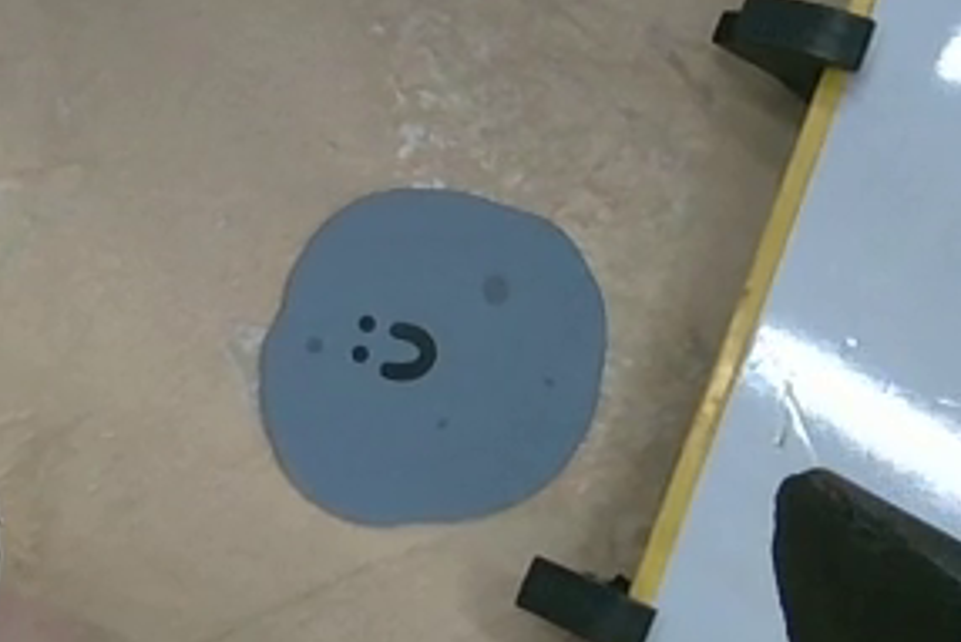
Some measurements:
To grasp the grey-blue coaster, the gripper must open about 3.4 in.
From the look of it, the grey-blue coaster is 12.8 in from the camera.
